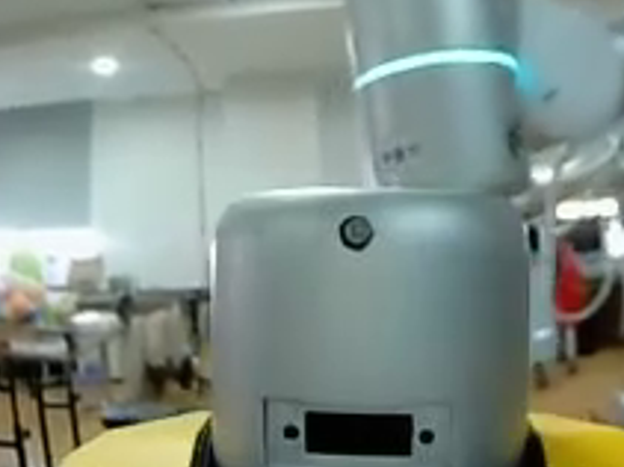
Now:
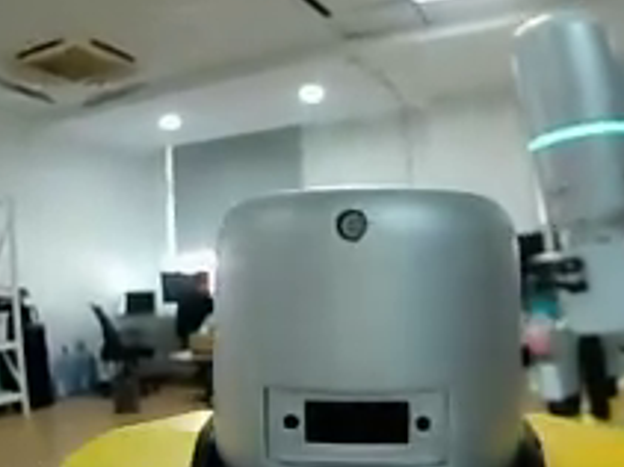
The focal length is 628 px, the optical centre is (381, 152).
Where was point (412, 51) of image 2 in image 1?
[213, 27]
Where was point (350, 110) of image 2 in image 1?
[144, 87]
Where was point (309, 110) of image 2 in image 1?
[102, 84]
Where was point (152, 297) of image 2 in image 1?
out of view
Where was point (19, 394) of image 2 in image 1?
out of view
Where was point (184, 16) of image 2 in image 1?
out of view
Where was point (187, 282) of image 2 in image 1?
out of view
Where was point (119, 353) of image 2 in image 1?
out of view
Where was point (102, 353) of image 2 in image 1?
out of view
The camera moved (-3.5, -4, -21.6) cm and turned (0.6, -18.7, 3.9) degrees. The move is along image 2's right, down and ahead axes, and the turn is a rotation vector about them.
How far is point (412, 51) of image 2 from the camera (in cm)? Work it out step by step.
Match in image 1: (213, 27)
Lens distortion: too large to triangulate
Depth ≈ 447.7 cm
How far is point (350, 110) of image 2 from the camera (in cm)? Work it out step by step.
Match in image 1: (144, 87)
Lens distortion: too large to triangulate
Depth ≈ 552.9 cm
